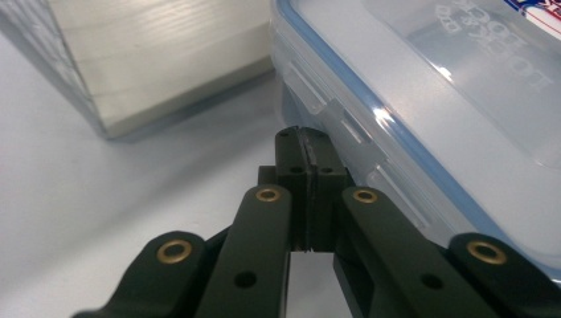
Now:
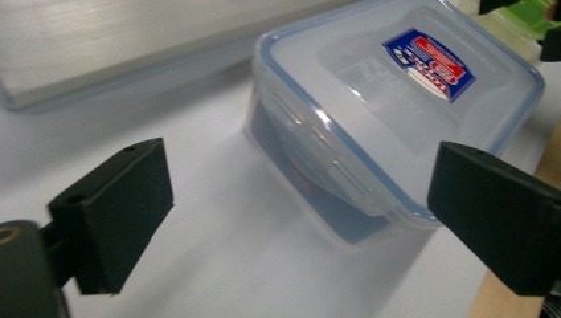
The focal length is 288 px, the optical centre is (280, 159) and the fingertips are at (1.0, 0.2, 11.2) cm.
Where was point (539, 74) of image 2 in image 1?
out of view
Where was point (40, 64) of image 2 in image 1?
[133, 85]
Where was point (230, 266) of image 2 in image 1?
out of view
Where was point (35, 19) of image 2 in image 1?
[130, 30]
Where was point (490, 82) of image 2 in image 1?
out of view
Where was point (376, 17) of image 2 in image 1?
out of view
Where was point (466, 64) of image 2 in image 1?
out of view
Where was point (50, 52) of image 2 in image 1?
[146, 69]
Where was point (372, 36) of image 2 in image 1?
out of view
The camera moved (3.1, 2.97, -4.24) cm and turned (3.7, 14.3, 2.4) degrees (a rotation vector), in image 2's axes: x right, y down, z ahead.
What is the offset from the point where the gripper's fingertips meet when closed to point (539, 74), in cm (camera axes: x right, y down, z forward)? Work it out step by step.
Same point in image 1: out of view, so can't triangulate
Depth: about 20.9 cm
Right of the camera = (x - centre x) * depth / focal length = (539 - 280) * 20.9 / 288 = 18.8 cm
Down from the camera = (y - centre y) * depth / focal length = (74 - 159) * 20.9 / 288 = -6.2 cm
Offset = (right, down, depth) - fingertips = (18.8, -6.2, 20.9) - (1.0, 0.2, 11.2) = (17.8, -6.4, 9.7) cm
Between the fingers? no
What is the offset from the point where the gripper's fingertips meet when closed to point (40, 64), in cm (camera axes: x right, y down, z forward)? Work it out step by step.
Same point in image 1: (133, 85)
Lens distortion: small
Without the rotation = (133, 85) rotated by (-3.7, -14.3, -2.4) degrees = (27, 102)
Disparity in y = 102 - 64 = 38 px
Pixels from centre = 102 - 159 = -57 px
Depth = (focal length * move down - pixels from centre * move ahead) / disparity = (288 * 2.97 - (-57) * (-4.24)) / 38 = (855.36 - 241.68) / 38 = 613.68 / 38 = 16.1 cm
Right of the camera: about -13.6 cm
Down from the camera: about -5.4 cm
Offset = (right, down, depth) - fingertips = (-13.6, -5.4, 16.1) - (1.0, 0.2, 11.2) = (-14.6, -5.6, 4.9) cm
Between the fingers? no
